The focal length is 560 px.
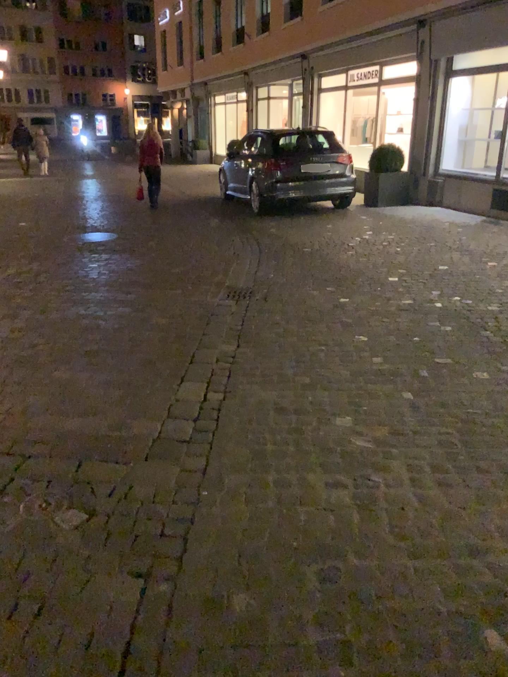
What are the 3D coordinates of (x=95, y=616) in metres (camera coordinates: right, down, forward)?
(-0.46, 0.84, 1.65)

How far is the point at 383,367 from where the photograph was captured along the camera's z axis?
11.0 feet

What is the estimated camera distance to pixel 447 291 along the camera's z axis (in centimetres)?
485

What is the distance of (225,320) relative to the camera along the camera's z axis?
4.29 metres

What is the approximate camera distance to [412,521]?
199 cm

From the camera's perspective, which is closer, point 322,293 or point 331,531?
point 331,531

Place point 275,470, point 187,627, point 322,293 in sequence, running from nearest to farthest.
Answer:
point 187,627, point 275,470, point 322,293

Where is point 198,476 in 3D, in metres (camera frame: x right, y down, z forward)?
(-0.23, 0.60, 2.33)

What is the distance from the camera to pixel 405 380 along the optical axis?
3.16 meters

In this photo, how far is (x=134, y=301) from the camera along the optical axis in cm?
467

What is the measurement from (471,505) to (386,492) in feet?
1.00

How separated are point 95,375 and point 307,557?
6.03ft

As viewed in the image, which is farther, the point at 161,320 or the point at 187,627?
the point at 161,320

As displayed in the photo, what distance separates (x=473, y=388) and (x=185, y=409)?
1550 millimetres

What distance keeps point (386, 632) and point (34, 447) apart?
167cm

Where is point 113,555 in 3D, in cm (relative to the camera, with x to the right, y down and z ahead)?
(-47, 75, 189)

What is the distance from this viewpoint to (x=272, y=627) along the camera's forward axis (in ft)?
5.24

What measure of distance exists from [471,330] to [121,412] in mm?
2477

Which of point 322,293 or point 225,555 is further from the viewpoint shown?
point 322,293

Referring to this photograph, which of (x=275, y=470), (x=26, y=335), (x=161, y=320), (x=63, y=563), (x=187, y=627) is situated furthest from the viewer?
(x=161, y=320)

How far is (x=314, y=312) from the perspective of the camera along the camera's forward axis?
4441mm

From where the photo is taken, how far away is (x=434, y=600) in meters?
1.64

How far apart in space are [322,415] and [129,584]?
1.32 m
